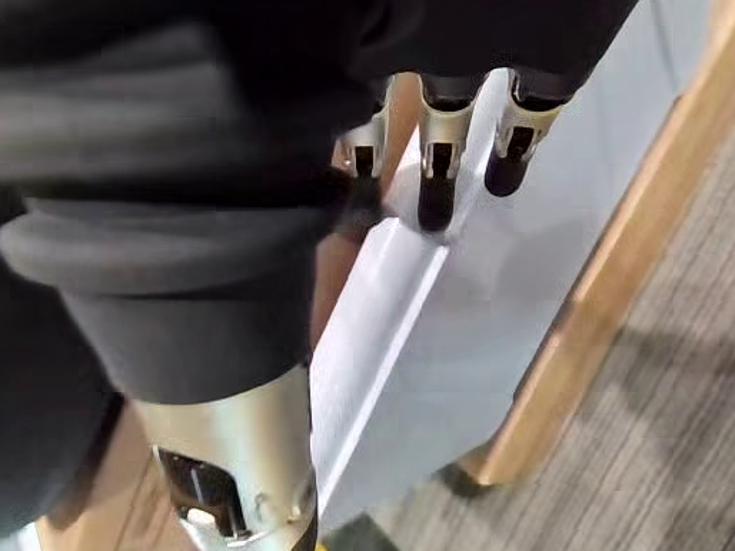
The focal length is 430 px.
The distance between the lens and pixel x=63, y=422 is 12 cm.
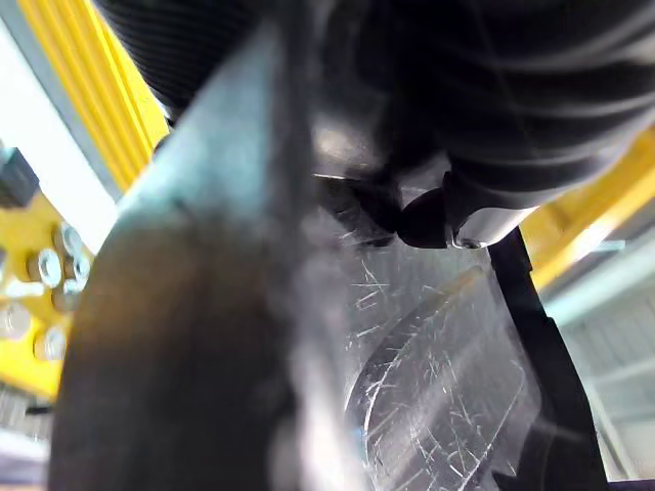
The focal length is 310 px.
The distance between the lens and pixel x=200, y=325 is 5 cm.
